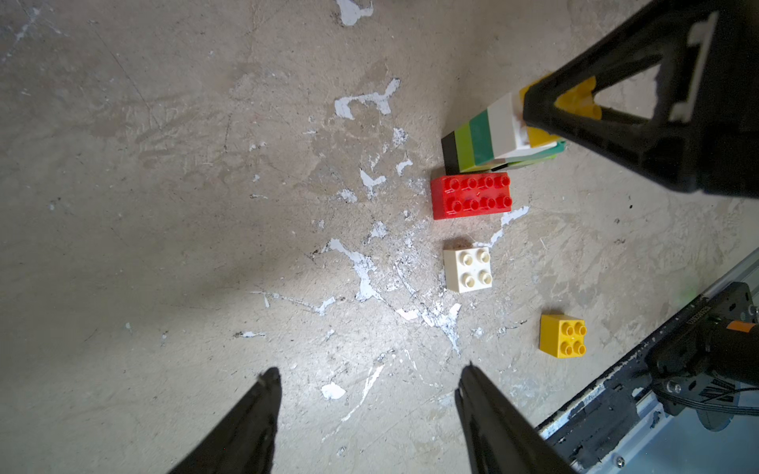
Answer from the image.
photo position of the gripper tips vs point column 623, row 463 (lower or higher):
Higher
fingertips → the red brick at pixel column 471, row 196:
16.3 centimeters
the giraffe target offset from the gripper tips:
7.4 centimeters to the right, 5.8 centimeters up and 12.4 centimeters forward
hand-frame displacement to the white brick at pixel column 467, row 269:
7.3 centimeters to the right, 3.2 centimeters down and 11.4 centimeters forward
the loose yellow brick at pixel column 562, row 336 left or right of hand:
Right
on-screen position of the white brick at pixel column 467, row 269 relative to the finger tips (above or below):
Above
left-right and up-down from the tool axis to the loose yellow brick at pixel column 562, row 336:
16.8 centimeters to the right and 9.8 centimeters down
